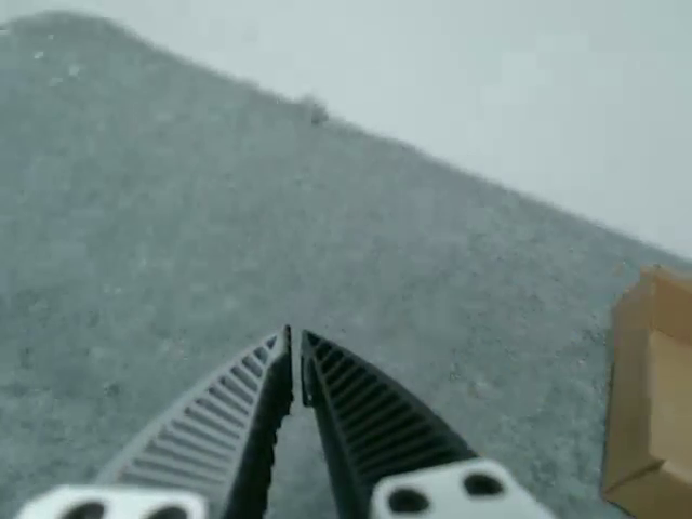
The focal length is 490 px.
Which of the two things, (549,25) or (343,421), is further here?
(549,25)

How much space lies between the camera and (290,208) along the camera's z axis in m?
0.34

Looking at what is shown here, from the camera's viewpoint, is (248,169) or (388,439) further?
(248,169)

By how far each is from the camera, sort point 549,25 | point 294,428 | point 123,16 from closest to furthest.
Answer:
point 294,428 < point 549,25 < point 123,16

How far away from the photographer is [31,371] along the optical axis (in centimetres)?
21.0

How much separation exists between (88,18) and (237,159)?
27.3 centimetres

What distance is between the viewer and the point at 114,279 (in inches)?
10.22

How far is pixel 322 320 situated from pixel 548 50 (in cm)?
27.0

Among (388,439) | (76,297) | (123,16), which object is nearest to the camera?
(388,439)

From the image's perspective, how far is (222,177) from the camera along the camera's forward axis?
35.3 centimetres

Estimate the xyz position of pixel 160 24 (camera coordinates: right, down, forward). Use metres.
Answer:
(-0.174, -0.224, 0.462)

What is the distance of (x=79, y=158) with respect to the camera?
1.084 feet

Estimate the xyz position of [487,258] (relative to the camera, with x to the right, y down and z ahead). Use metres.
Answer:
(0.103, -0.002, 0.354)

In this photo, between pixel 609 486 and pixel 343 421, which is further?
pixel 609 486

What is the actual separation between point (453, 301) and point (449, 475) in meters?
0.24

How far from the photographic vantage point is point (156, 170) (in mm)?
342

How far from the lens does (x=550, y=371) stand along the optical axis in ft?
0.94

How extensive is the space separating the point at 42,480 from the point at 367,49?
37.1 cm

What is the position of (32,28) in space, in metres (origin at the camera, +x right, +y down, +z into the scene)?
(-0.291, -0.217, 0.453)

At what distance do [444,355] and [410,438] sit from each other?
0.638ft

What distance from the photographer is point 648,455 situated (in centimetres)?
20.4

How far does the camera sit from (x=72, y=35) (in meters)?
0.46

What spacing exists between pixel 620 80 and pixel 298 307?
294 millimetres
